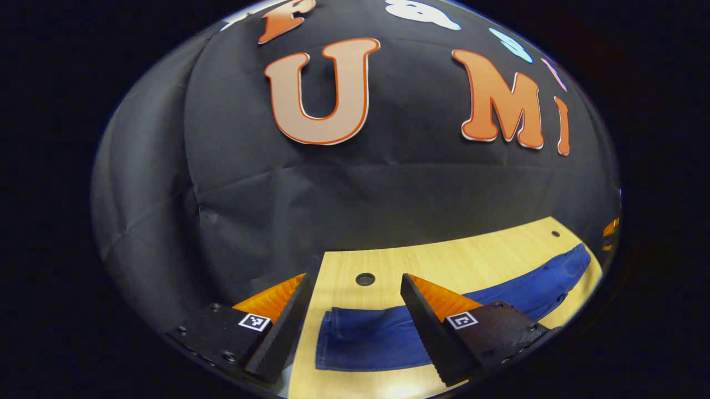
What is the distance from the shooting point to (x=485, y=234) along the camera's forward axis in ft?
1.604

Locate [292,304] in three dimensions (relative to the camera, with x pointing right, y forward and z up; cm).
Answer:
(-4.1, 9.5, -7.7)

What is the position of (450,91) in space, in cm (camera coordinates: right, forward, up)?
(20.5, 26.5, 27.0)

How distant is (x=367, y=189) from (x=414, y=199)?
4.68 inches

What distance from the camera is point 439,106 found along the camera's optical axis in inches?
11.43

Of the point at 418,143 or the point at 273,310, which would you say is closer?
the point at 273,310

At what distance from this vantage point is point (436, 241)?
0.498m

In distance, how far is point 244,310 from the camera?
74 mm

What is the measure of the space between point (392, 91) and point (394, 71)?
5.3 cm

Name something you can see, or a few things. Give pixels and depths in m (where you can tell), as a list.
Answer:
- jeans (366, 338)
- wooden table (460, 260): 0.401 m

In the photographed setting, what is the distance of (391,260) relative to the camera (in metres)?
0.463

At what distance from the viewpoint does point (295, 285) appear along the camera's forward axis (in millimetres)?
122

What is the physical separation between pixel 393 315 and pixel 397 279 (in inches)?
4.83

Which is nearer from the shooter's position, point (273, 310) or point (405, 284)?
point (273, 310)

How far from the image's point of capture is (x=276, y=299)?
9.7 cm

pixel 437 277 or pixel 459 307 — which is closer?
pixel 459 307

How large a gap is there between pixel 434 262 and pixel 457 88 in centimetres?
49.3

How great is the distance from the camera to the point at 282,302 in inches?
3.75
